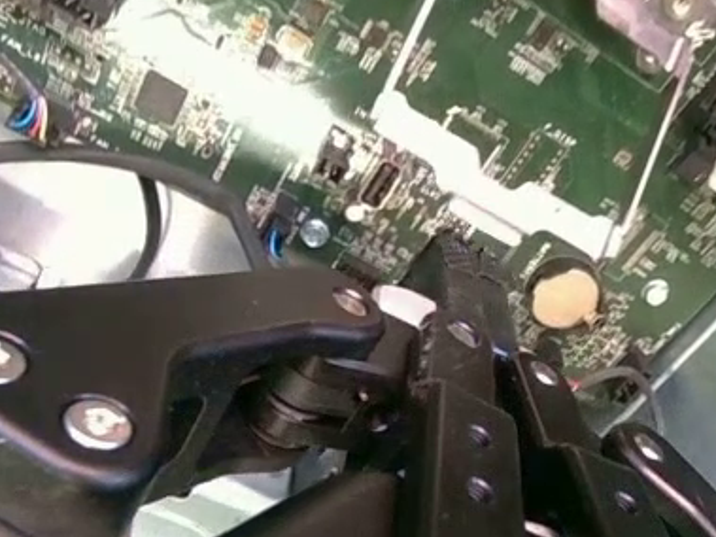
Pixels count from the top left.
I need to know if the point at 584,375 is closer than 30 cm to the camera.
Yes
Distance from camera: which is greater, the point at 352,51 or the point at 17,475?
point at 352,51
how about the point at 284,208, is it farther than 40 cm from the camera
No
whats closer to the camera the point at 38,174 or the point at 478,399
point at 478,399
